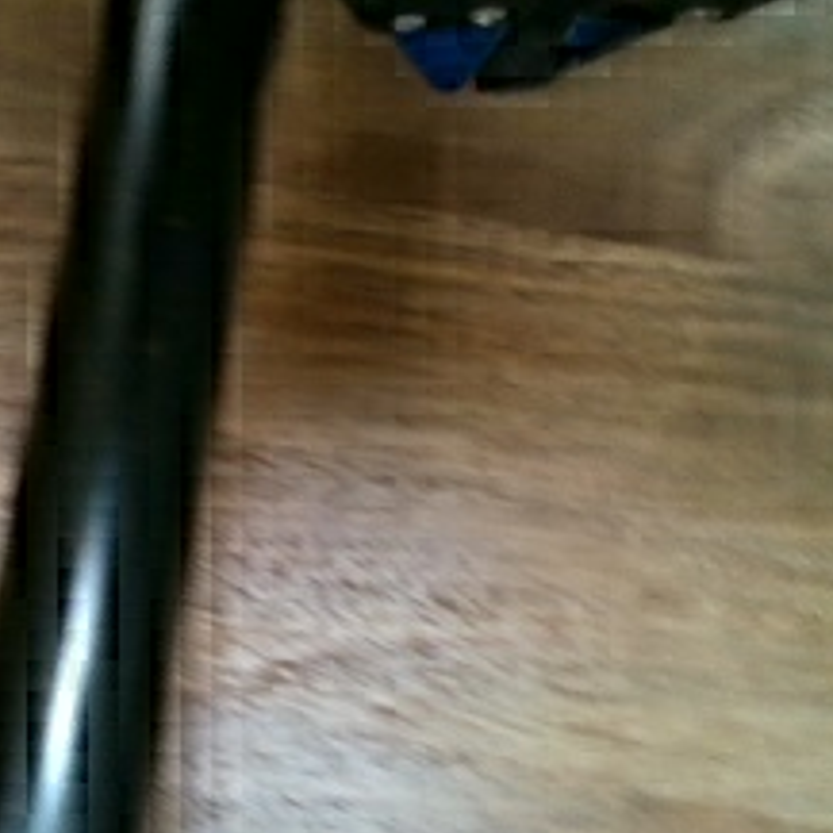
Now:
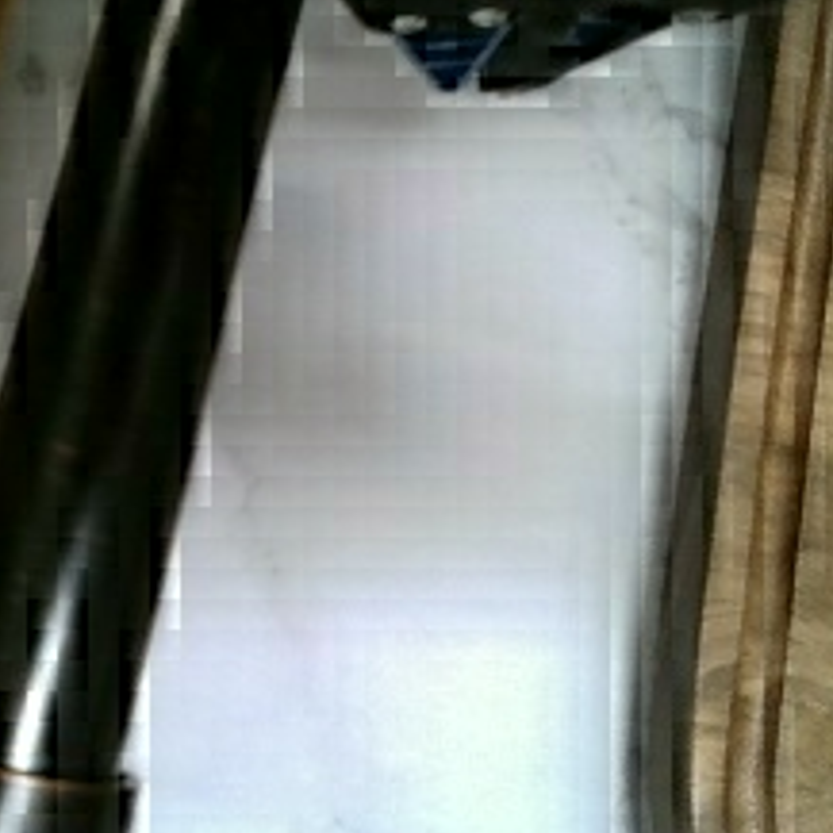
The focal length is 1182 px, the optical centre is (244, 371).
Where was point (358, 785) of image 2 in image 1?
out of view
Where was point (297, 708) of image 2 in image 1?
out of view
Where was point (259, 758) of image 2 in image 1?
out of view
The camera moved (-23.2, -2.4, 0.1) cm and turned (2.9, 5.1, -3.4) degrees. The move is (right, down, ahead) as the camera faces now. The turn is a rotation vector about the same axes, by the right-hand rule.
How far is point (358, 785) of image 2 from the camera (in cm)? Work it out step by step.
In image 1: out of view, so can't triangulate
Depth: about 20.0 cm
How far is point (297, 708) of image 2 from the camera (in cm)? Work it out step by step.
In image 1: out of view, so can't triangulate
Depth: about 20.2 cm
